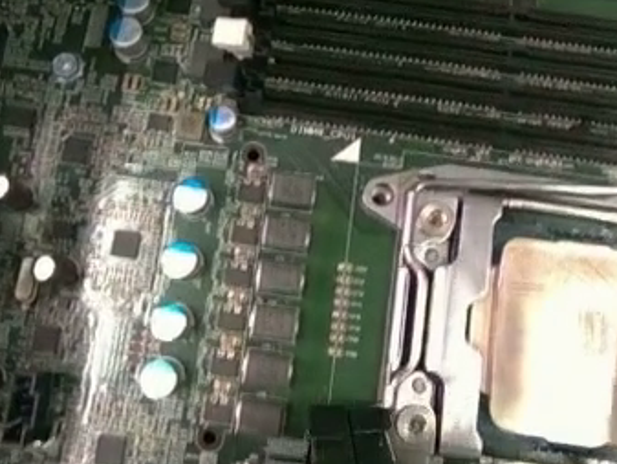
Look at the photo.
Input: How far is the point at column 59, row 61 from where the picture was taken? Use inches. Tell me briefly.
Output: It's roughly 6.9 inches from the lens.
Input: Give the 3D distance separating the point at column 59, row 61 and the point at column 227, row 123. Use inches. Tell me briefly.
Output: roughly 1.8 inches
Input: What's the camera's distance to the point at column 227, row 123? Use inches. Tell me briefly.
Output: 6.6 inches, roughly.
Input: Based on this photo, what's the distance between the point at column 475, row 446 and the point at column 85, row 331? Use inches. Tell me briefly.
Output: Roughly 3.6 inches.
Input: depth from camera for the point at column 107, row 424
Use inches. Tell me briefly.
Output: Depth: 6.6 inches.
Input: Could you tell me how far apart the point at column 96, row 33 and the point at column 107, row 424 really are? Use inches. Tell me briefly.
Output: It comes to 3.7 inches.
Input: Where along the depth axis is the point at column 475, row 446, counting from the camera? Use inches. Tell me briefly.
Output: Roughly 6.4 inches from the viewpoint.
